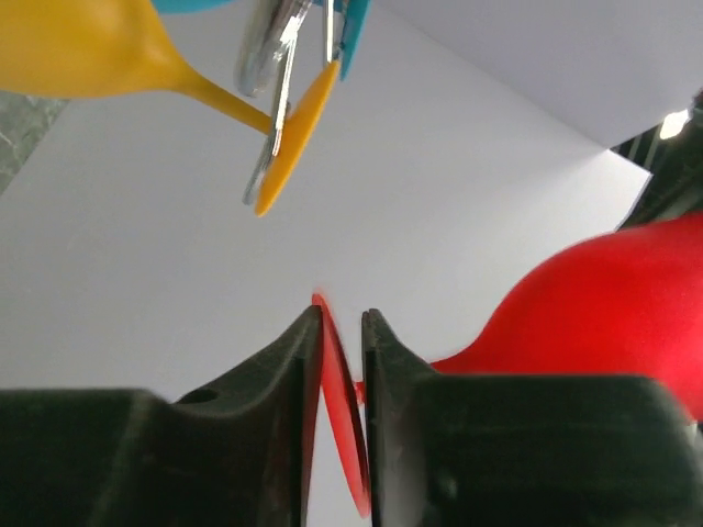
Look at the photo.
From where the picture was taken, the point at [307, 233] is about seventy centimetres away.
From where the picture was taken, the point at [452, 57] is about eighty-three centimetres away.
From where the picture was taken, the point at [100, 271] is about sixty-one centimetres away.
